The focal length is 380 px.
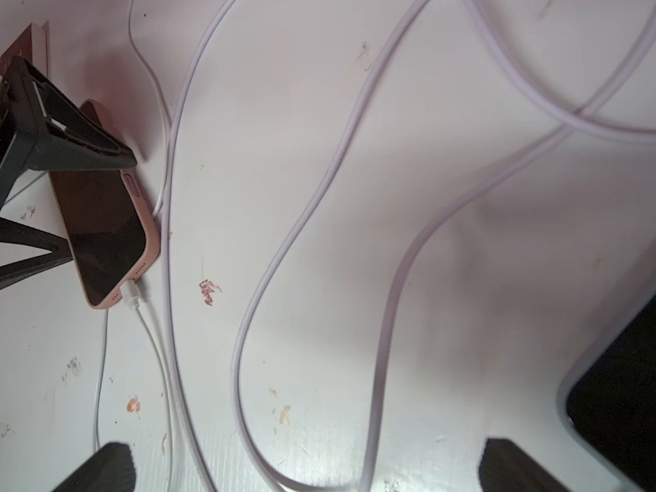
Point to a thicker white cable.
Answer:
[376,385]

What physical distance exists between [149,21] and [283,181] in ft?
0.62

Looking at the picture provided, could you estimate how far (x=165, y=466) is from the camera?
0.22 meters

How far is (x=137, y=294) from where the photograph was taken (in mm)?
244

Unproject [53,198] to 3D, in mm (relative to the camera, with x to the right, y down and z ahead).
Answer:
(-245, -39, 317)

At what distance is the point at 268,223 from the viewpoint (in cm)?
21.3

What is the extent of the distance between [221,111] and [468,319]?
186 millimetres

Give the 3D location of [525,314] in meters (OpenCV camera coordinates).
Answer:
(0.077, 0.025, 0.154)

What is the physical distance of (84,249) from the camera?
0.27 meters

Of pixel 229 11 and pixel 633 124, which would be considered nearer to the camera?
pixel 633 124

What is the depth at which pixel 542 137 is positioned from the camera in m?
0.16

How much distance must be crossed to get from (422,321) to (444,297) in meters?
0.01

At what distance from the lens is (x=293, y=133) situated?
0.21 m

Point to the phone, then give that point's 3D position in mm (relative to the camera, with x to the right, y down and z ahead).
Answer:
(105, 228), at (-163, -12, 263)

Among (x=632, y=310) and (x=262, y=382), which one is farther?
(x=262, y=382)

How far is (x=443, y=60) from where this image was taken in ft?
0.60

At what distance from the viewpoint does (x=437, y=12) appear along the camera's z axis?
0.19 m

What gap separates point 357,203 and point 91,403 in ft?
0.77

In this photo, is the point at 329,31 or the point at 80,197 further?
the point at 80,197
